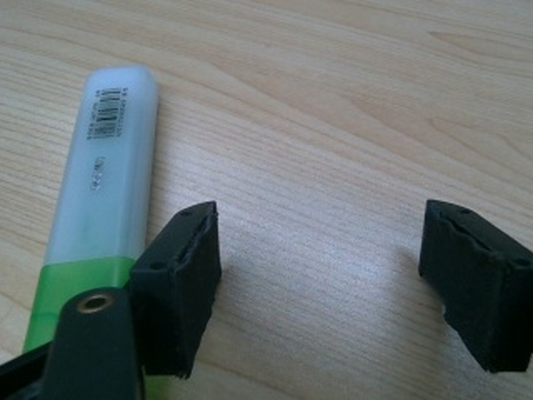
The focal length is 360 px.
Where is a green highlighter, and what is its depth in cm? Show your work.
Position in the image: (99, 225)
Endpoints: (58, 202), (146, 223)
Span in pixels = √((146 − 58)² + (223 − 202)²) = 90 px
True span ≈ 2.5 cm
Distance from the camera = focal length × true span / span in pixels = 360 × 2.5 / 90 = 10.0 cm
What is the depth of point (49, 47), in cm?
16.1
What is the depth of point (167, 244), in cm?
6.9
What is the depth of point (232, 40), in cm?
16.3
